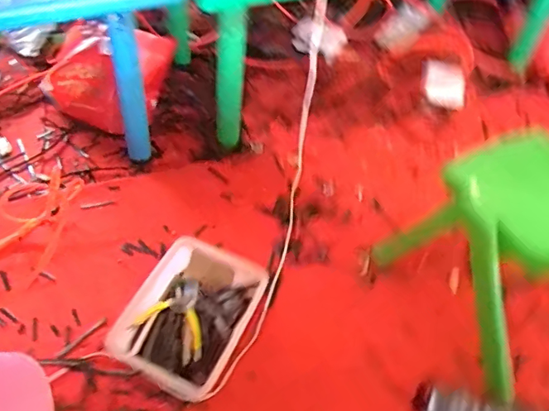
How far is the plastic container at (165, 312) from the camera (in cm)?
97.7
